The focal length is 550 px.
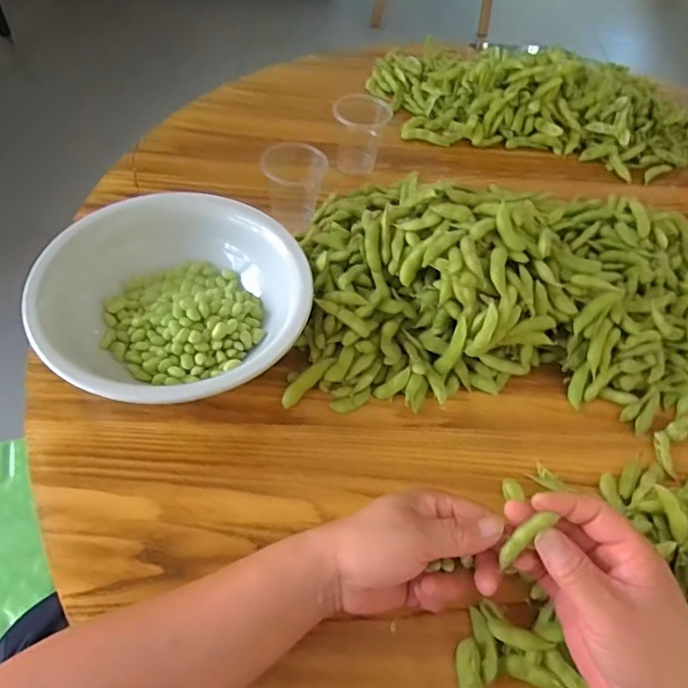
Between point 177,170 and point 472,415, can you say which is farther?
point 177,170

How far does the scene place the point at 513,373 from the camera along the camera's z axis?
1.638 ft

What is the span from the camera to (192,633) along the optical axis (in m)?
0.311

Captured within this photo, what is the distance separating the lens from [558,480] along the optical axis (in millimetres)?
446

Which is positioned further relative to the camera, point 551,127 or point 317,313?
point 551,127

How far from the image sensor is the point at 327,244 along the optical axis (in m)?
0.544

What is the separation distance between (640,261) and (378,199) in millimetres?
282

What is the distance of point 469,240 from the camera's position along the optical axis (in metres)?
0.466

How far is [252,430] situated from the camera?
1.503 feet

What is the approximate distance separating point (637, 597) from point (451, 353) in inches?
9.02

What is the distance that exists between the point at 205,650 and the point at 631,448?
1.215ft

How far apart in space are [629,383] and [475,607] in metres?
0.245

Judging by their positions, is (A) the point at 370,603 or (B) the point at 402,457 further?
(B) the point at 402,457

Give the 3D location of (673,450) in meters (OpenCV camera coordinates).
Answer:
(0.291, 0.094, 0.487)

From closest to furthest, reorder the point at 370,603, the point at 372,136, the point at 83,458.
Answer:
the point at 370,603 < the point at 83,458 < the point at 372,136

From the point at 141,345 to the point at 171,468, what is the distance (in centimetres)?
10.9

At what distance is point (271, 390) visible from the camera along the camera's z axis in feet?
1.562

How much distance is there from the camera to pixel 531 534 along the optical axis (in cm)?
32.8

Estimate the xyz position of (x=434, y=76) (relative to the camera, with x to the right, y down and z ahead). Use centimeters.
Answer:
(12.7, -37.5, 77.1)

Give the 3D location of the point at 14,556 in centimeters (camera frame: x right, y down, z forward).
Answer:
(-36.5, 23.6, 61.0)

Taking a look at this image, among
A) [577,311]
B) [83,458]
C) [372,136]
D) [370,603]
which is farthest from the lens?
[372,136]

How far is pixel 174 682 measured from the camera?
0.297 metres

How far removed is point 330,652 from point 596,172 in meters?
0.661
